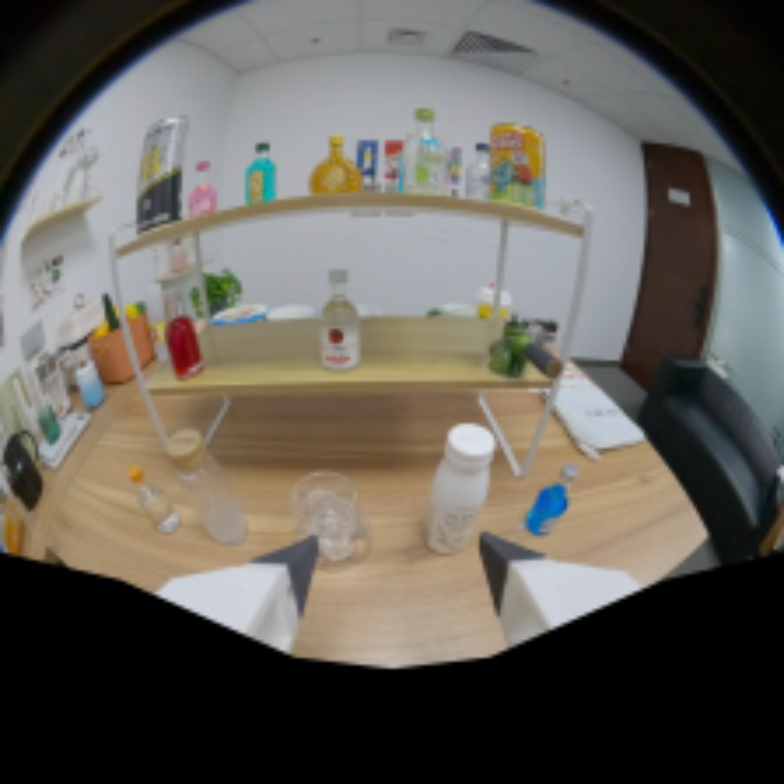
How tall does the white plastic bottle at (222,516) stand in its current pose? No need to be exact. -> The white plastic bottle at (222,516) stands 6 in high.
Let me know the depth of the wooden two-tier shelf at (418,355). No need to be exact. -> The photo places the wooden two-tier shelf at (418,355) at a depth of 14 in.
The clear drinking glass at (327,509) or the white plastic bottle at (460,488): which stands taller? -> The one that's taller is the white plastic bottle.
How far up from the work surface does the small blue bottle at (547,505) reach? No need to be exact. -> As it sits, the small blue bottle at (547,505) is 4 in tall.
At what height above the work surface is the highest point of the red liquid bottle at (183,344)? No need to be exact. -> The top of the red liquid bottle at (183,344) is 9 in above the work surface.
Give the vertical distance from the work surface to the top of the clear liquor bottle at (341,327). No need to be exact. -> Measured up from the work surface, the highest point of the clear liquor bottle at (341,327) is at 9 in.
